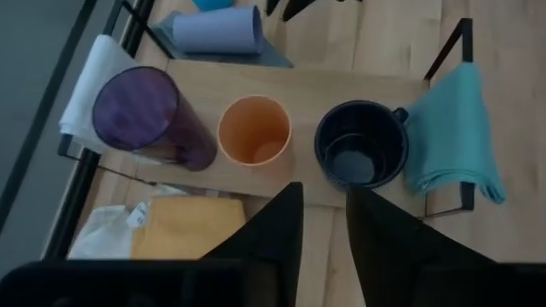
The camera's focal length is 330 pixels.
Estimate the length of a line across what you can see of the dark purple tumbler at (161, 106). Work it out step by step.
Real size: about 8.1 cm
Edges: (147, 156), (170, 77)
Apparent size = sqrt((170 - 147)^2 + (156 - 77)^2) = 82 px
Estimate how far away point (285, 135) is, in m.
0.404
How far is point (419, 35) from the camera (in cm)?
54.1
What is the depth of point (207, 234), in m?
0.414
